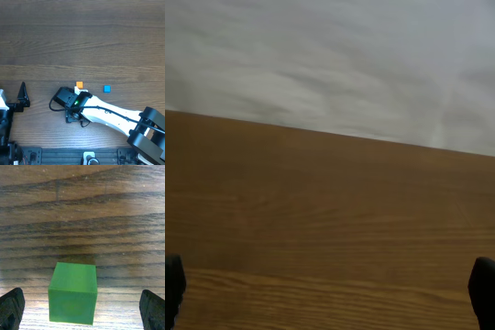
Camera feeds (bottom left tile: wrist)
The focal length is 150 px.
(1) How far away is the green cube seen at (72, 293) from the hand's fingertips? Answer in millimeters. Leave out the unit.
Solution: 22
